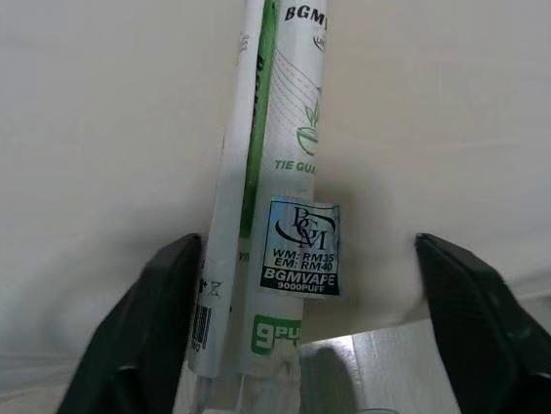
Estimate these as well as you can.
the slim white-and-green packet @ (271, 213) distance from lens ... 3.8 in
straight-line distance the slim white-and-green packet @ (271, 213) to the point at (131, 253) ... 1.7 in
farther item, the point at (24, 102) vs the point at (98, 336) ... the point at (24, 102)
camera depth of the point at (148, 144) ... 4.6 in
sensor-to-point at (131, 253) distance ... 4.3 in
